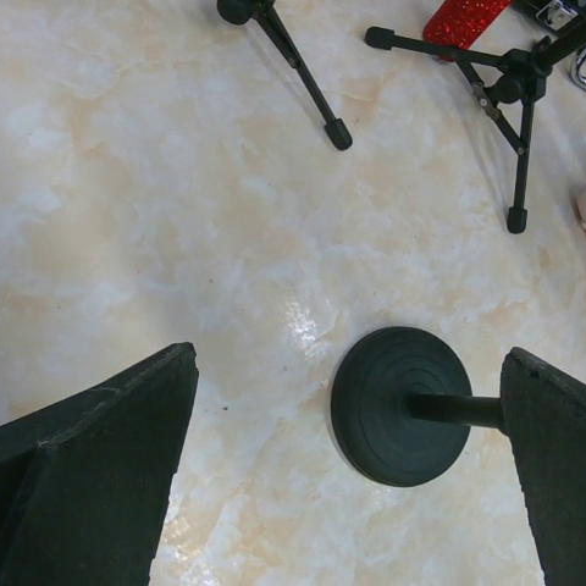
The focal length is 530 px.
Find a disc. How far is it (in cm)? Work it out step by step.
Pixel: (401, 448)
Opposite edges: (401, 327), (401, 486)
Size in pixels = 486 - 327 = 159 px
True size ≈ 10.7 cm
Distance from the camera = focal length · true size / size in pixels = 530 · 10.7 / 159 = 35.7 cm
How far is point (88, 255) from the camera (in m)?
0.299
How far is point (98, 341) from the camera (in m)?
0.295
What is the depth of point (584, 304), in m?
0.475
